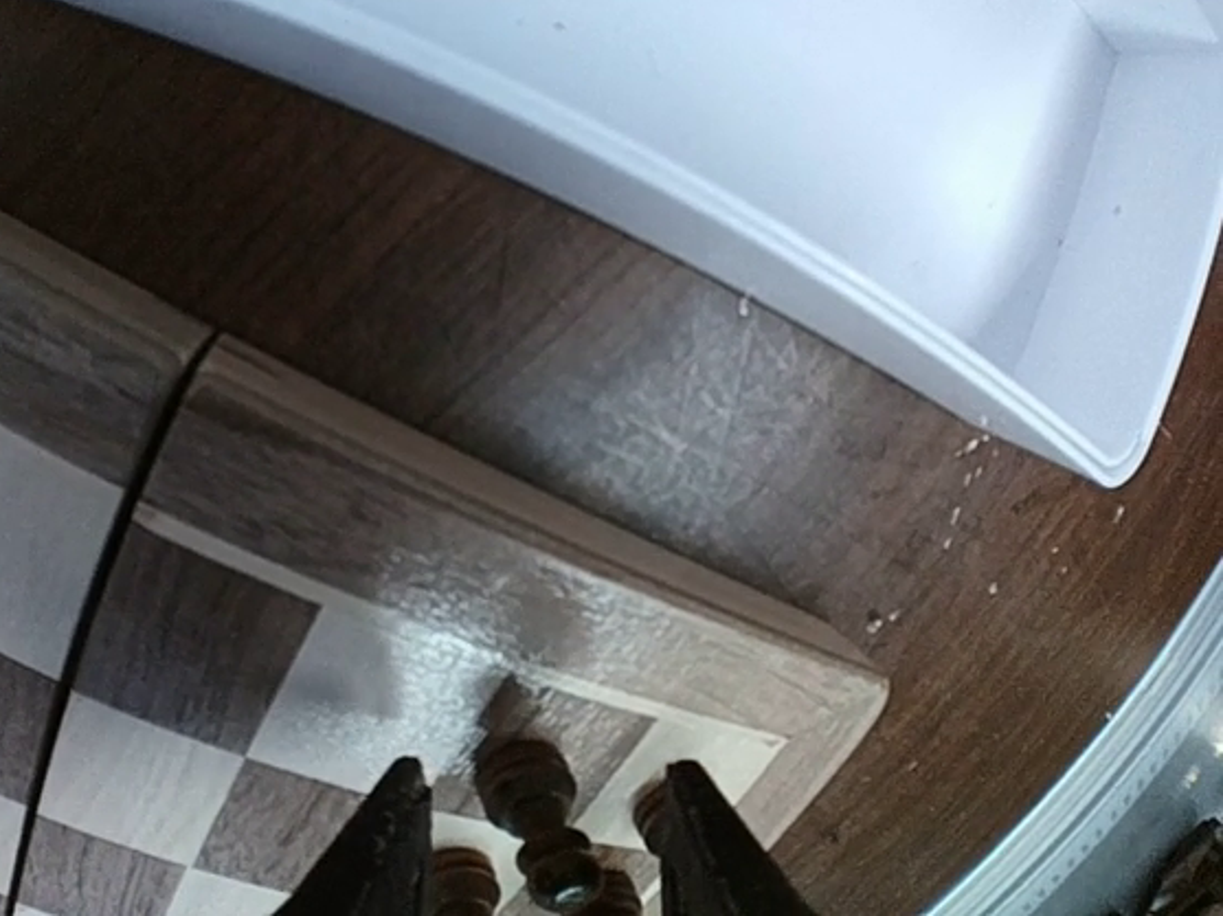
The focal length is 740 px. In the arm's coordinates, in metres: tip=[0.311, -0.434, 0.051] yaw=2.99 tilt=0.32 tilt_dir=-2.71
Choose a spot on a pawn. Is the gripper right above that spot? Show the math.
Pawn: at (528, 789)
Where the gripper would land: (519, 723)
Error right in the image ≈ -0.001 m
Error up in the image ≈ -0.008 m
Image right, in the arm's axes = (cos(yaw), sin(yaw)) = (cos(2.99), sin(2.99)) = (-0.989, 0.151)
Image up, in the arm's axes = (-sin(yaw), cos(yaw)) = (-0.151, -0.989)
Move = error right · image right + error up · image up = -0.001 · (-0.989, 0.151) + (-0.008) · (-0.151, -0.989) = (0.002, 0.008) m
Target = tip + move = (0.311, -0.434) + (0.002, 0.008) = (0.313, -0.426) m
Distance to move = √(0.002² + 0.008²) = 0.008 m
Lined up (within 0.02 m)? 0.008 < 0.02, so yes
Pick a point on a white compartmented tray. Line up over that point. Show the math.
White compartmented tray: at (907, 97)
Where the gripper would land: (519, 723)
Error right in the image ≈ 0.079 m
Error up in the image ≈ 0.102 m
Image right, in the arm's axes = (cos(yaw), sin(yaw)) = (cos(2.99), sin(2.99)) = (-0.989, 0.151)
Image up, in the arm's axes = (-sin(yaw), cos(yaw)) = (-0.151, -0.989)
Move = error right · image right + error up · image up = 0.079 · (-0.989, 0.151) + 0.102 · (-0.151, -0.989) = (-0.094, -0.089) m
Target = tip + move = (0.311, -0.434) + (-0.094, -0.089) = (0.217, -0.523) m
Distance to move = √((-0.094)² + (-0.089)²) = 0.129 m
Lined up before moving (within 0.02 m)? 0.129 ≥ 0.02, so no
